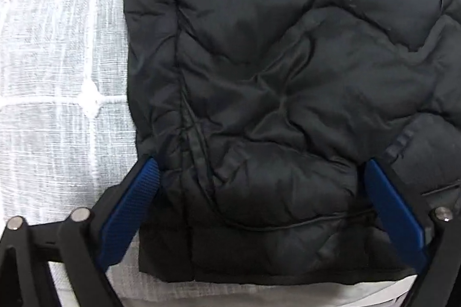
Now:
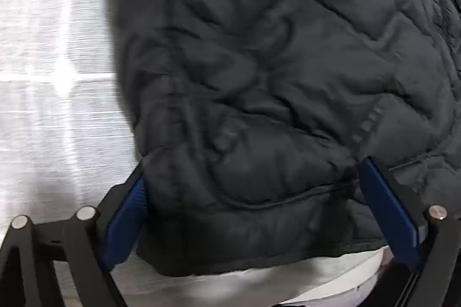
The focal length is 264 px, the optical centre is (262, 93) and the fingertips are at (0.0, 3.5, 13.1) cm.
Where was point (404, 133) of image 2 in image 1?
[438, 156]
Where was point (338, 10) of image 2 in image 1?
[370, 19]
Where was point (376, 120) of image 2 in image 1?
[406, 143]
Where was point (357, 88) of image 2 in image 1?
[385, 110]
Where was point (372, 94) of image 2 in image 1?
[403, 116]
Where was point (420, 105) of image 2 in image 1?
out of view
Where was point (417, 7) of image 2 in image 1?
out of view
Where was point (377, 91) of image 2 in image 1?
[410, 112]
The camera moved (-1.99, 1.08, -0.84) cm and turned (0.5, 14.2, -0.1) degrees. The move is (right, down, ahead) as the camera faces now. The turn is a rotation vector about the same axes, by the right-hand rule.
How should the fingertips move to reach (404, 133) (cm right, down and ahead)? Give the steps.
Same point in image 1: (438, 156)
Lens distortion: too large to triangulate
Depth ≈ 15.5 cm
Right of the camera ≈ 9.4 cm
Down from the camera ≈ 2.7 cm
Offset = (right, down, depth) - fingertips = (9.4, 2.7, 15.5) - (0.0, 3.5, 13.1) = (9.4, -0.8, 2.4) cm
Is that point where the fingertips would close? no
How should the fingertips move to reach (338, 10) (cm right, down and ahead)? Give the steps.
Same point in image 1: (370, 19)
Lens distortion: too large to triangulate
Depth ≈ 15.1 cm
Right of the camera ≈ 4.6 cm
Down from the camera ≈ -5.1 cm
Offset = (right, down, depth) - fingertips = (4.6, -5.1, 15.1) - (0.0, 3.5, 13.1) = (4.6, -8.6, 2.0) cm
Is that point where the fingertips would close? no
